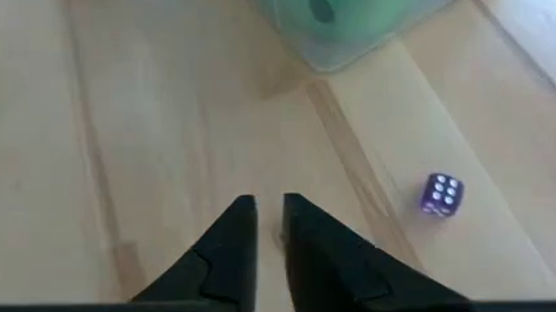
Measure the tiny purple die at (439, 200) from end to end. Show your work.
Real size ≈ 1.7 cm
Endpoints: (434, 215), (449, 176)
Apparent size = √((449 − 434)² + (215 − 176)²) = 42 px
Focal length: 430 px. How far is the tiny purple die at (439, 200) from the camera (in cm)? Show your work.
Depth = focal length × real size / apparent size = 430 × 1.7 / 42 = 17.4 cm
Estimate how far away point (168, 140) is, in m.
0.208
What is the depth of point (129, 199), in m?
0.197
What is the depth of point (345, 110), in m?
0.203
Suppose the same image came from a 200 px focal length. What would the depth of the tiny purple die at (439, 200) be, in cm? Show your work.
Depth = focal length × real size / apparent size = 200 × 1.7 / 42 = 8.1 cm
